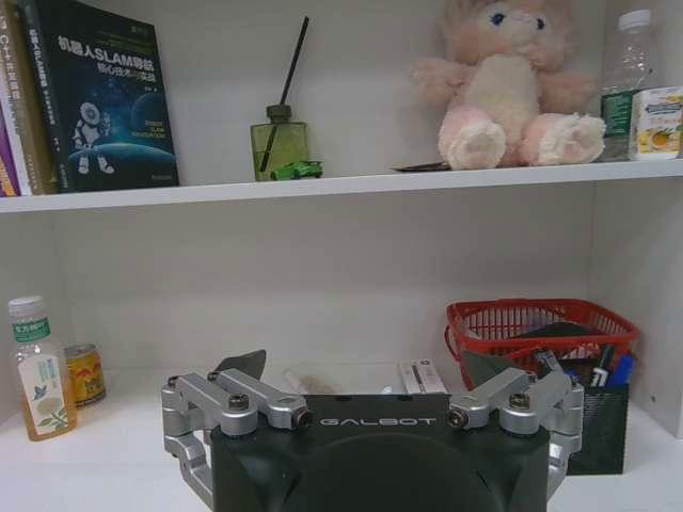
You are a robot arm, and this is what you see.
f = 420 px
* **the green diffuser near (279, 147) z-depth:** 641 mm
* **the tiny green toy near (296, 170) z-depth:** 492 mm
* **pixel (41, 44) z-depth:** 496 mm
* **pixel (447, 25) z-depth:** 589 mm
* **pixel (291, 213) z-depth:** 698 mm
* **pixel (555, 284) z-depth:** 698 mm
